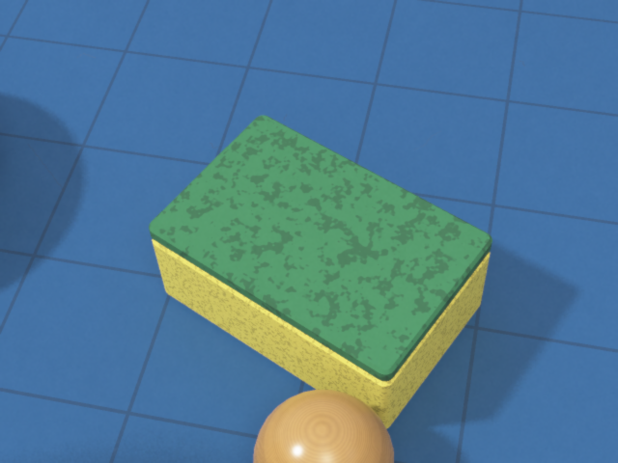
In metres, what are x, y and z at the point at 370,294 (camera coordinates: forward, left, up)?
(0.303, -0.018, -0.019)

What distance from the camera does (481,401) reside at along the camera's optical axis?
0.32 meters

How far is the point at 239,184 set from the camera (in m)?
0.33

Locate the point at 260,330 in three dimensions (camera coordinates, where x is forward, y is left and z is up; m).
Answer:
(0.320, 0.015, -0.031)

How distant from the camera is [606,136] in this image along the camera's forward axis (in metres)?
0.39

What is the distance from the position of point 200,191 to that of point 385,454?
0.10 metres

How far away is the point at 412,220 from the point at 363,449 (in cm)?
7.7

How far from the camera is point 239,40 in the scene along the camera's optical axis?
1.387 ft

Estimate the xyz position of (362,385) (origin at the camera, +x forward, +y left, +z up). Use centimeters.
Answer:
(30.1, -1.6, -4.5)

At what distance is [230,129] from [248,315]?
0.10m

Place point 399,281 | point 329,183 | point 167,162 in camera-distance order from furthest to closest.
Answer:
point 167,162, point 329,183, point 399,281

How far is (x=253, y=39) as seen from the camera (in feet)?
1.39

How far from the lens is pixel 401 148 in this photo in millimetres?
386

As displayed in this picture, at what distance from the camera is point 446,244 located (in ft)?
1.02

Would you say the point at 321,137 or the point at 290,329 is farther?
the point at 321,137

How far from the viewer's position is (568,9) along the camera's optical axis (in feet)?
1.40

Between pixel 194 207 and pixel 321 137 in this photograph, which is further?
pixel 321 137

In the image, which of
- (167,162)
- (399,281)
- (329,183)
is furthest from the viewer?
(167,162)

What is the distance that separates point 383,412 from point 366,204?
0.06 m

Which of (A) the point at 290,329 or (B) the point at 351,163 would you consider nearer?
(A) the point at 290,329

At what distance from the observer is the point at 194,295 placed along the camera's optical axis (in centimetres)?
33.4

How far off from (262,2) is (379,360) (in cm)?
20.2

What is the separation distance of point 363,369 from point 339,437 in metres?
0.03
